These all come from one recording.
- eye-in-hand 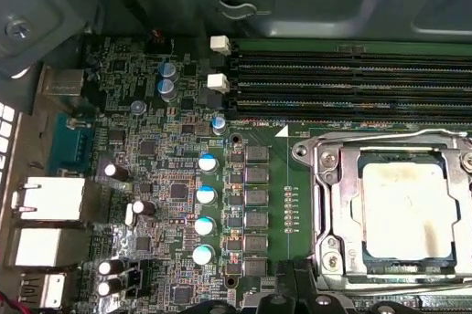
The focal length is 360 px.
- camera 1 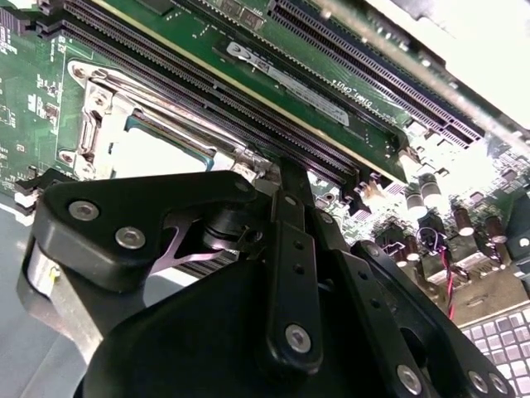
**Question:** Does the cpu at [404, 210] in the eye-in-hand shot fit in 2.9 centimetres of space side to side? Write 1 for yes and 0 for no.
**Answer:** 0

